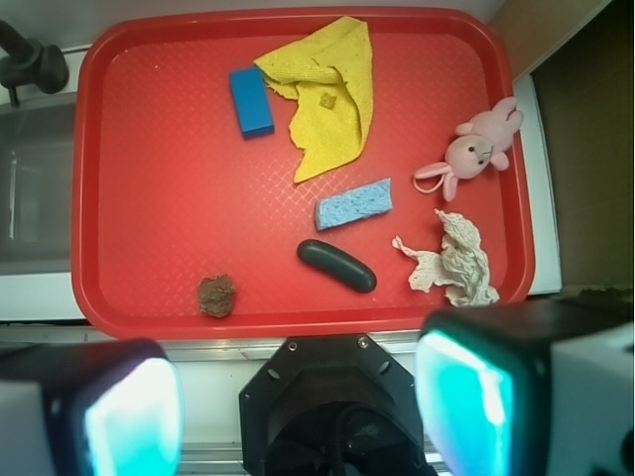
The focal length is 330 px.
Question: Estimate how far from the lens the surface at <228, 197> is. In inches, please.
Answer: 11.7 inches

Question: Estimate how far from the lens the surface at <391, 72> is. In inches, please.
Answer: 12.2 inches

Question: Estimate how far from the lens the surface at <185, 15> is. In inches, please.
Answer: 11.6 inches

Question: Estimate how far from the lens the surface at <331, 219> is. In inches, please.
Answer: 11.2 inches

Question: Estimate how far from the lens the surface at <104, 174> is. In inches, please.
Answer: 11.6 inches

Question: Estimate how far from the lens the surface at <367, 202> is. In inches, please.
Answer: 11.3 inches

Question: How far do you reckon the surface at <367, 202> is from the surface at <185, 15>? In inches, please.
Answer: 9.7 inches

